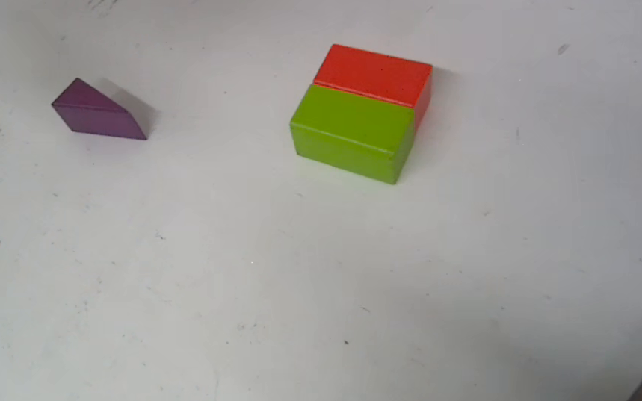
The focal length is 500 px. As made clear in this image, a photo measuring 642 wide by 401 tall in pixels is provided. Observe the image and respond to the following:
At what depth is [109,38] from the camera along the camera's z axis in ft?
1.258

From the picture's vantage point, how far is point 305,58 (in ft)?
1.131

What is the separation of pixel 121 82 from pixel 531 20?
27.4 cm

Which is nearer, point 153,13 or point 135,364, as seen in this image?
point 135,364

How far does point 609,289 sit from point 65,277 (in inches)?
11.22

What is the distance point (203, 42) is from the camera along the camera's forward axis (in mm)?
366

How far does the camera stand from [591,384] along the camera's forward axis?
236mm

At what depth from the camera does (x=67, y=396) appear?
25.0 centimetres

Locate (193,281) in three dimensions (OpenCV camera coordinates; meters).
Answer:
(-0.073, 0.043, 0.275)

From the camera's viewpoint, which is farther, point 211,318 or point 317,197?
point 317,197

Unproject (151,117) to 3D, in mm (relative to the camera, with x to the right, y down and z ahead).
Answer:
(-120, -54, 337)

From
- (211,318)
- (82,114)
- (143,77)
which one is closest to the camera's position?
(211,318)

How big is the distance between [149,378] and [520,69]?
0.868 ft

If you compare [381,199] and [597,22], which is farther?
[597,22]

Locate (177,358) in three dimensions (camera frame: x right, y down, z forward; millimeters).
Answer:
(-77, 78, 255)

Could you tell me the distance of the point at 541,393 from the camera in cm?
23.6

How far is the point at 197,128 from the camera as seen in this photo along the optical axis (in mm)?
328

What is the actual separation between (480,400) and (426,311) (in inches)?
1.67

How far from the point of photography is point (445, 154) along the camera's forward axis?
29.8 centimetres

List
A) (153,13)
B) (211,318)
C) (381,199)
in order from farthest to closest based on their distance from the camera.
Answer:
(153,13) → (381,199) → (211,318)

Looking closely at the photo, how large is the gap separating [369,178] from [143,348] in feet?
0.502

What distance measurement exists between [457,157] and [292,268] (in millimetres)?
107

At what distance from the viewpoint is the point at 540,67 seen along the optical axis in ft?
1.047
